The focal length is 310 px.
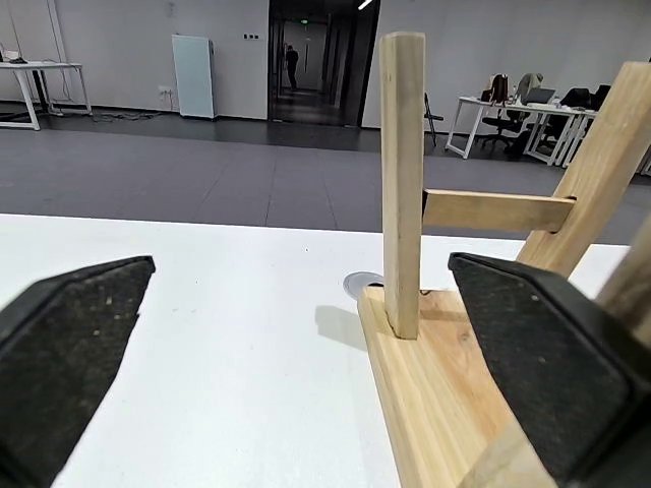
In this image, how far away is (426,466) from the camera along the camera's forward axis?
0.166m

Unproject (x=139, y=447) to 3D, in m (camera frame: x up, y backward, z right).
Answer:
(-0.118, -0.187, -0.108)

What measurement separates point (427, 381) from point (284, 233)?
0.277 metres

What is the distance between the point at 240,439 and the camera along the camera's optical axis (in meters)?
0.196

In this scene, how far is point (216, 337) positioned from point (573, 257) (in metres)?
0.290

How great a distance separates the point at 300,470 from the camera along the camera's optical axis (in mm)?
183

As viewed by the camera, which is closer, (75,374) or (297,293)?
(75,374)

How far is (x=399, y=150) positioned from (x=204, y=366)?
0.692 ft

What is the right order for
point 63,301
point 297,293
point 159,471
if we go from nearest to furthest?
1. point 63,301
2. point 159,471
3. point 297,293

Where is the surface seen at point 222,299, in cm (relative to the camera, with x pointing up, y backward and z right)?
(-4.6, -30.6, -9.5)

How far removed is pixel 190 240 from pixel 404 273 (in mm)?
284

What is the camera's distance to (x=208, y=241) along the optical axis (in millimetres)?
396

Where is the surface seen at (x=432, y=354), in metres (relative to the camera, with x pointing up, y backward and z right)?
(-0.078, -0.236, 0.088)

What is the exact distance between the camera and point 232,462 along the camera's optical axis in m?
0.184

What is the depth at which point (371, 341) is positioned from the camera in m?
0.253

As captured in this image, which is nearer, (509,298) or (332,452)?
(509,298)

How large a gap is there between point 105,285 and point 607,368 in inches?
4.00

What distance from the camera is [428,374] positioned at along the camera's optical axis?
0.714 ft

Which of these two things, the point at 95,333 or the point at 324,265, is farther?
the point at 324,265

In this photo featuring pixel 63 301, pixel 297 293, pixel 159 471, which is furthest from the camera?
pixel 297 293

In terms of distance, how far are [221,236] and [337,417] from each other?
0.908 ft

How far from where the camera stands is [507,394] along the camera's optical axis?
71 mm

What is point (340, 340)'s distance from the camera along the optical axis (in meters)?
0.274
